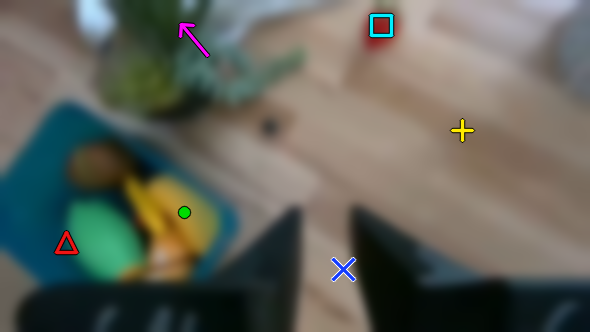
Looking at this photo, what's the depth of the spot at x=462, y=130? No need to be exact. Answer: The depth is 273 millimeters.
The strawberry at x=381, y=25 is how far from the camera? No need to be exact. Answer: I'd estimate 271 millimeters.
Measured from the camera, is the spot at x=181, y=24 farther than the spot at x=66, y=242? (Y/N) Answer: N.
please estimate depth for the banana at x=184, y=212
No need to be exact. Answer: About 257 millimeters from the camera.
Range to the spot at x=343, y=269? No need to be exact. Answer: 268 millimeters from the camera.
